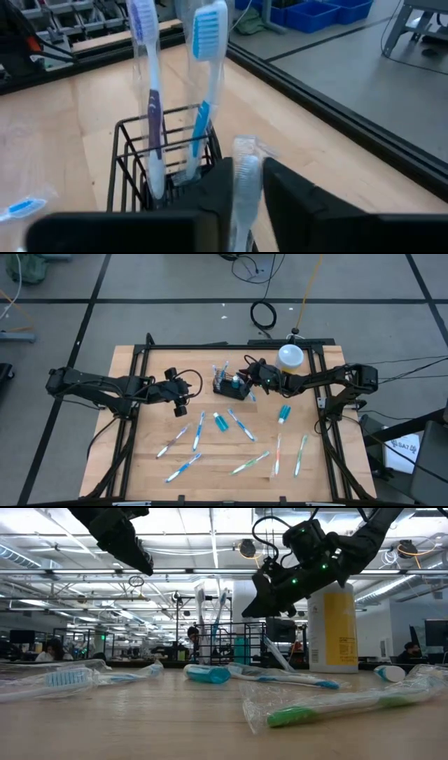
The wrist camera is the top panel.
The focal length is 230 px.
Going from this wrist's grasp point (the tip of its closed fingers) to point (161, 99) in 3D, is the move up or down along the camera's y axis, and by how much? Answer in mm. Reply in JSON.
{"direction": "up", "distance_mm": 40}

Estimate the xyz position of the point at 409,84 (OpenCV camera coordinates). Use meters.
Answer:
(1.533, -0.355, 1.855)

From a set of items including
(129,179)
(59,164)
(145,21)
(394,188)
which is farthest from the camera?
(59,164)

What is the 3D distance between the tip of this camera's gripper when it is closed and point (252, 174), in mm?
9

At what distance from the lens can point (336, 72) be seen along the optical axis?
203.9cm

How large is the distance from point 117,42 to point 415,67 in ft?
8.314

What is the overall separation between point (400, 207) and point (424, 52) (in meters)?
2.867

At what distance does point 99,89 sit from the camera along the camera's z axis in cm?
41.2

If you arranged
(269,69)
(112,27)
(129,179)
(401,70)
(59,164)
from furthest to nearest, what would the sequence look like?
(401,70) > (112,27) > (269,69) > (59,164) > (129,179)

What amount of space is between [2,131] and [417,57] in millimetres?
2963

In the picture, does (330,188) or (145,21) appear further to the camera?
(330,188)

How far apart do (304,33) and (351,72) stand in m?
0.928

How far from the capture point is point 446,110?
1.593m

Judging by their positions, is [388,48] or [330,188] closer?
[330,188]

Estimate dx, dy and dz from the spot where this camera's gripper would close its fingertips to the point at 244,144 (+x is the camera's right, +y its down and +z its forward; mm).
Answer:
(0, -9, 7)

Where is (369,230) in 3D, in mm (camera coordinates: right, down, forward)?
(24, 17, 37)

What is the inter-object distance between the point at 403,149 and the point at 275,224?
0.249 m

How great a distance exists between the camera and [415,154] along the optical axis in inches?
9.77

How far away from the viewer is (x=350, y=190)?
9.32 inches

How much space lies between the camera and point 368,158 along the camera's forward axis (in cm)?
26.6

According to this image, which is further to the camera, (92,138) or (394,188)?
(92,138)

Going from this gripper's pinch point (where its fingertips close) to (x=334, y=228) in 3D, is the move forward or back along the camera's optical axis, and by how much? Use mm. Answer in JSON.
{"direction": "back", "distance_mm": 62}

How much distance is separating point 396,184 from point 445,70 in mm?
2558

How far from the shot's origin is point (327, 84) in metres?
1.912

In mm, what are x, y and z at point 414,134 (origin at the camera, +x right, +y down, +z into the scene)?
(1220, 50, 1438)

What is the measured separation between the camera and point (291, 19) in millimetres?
2755

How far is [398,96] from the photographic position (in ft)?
5.723
